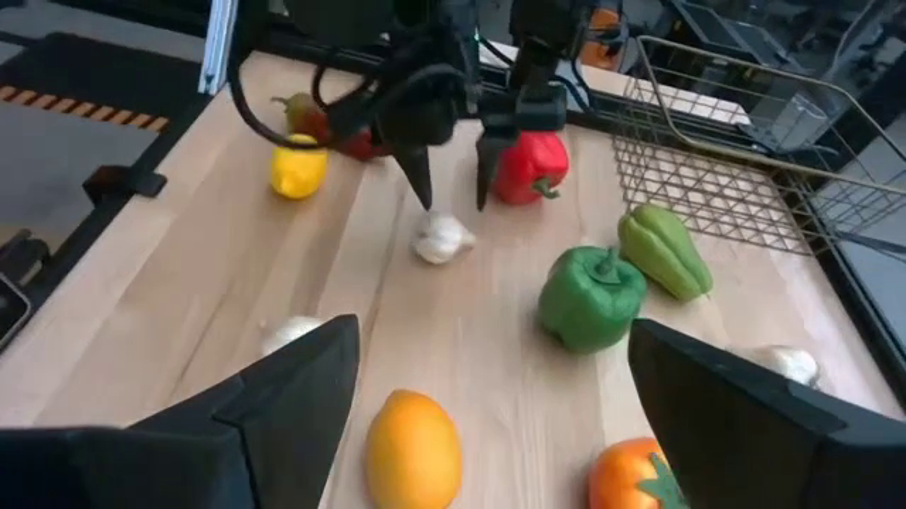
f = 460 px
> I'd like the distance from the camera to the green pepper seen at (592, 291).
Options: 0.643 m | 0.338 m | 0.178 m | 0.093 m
0.338 m
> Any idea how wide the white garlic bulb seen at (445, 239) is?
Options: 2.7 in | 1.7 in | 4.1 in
1.7 in
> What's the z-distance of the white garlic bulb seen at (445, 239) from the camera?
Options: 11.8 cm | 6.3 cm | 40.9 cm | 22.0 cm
40.9 cm
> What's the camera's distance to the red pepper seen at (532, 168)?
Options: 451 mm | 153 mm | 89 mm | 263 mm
451 mm
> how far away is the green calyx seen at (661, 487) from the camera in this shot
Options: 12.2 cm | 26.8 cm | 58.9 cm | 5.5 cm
26.8 cm
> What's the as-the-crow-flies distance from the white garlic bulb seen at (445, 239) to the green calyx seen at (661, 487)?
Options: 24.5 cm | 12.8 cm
24.5 cm
